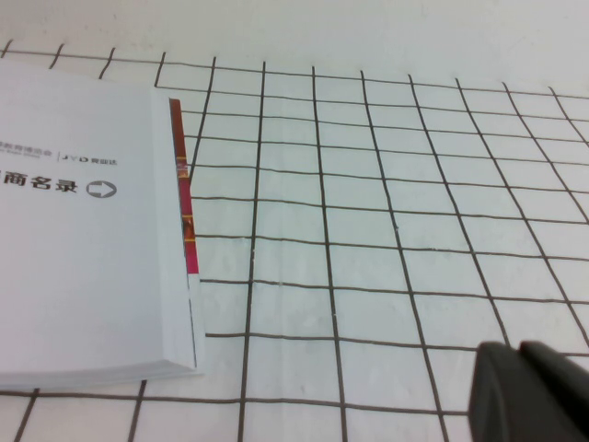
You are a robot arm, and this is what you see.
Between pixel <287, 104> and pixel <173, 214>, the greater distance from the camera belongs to pixel <287, 104>.
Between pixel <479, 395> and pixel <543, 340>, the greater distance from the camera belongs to pixel <543, 340>.
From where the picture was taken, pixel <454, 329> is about 31.9 cm away.
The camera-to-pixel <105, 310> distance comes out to 28.7 cm.
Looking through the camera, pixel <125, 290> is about 29.9 cm away.
